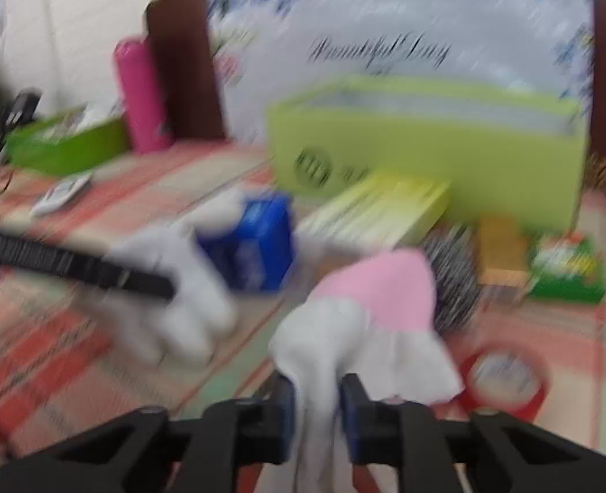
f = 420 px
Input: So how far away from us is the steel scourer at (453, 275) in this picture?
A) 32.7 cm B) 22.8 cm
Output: B
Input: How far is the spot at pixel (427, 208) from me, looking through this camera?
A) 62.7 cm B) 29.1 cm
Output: B
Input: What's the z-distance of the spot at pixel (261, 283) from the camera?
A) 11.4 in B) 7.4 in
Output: A
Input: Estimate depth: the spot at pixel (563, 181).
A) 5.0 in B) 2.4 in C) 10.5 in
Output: C
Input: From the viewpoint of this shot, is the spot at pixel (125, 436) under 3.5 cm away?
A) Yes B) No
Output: B
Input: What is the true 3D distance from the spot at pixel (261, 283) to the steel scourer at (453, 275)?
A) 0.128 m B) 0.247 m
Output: A
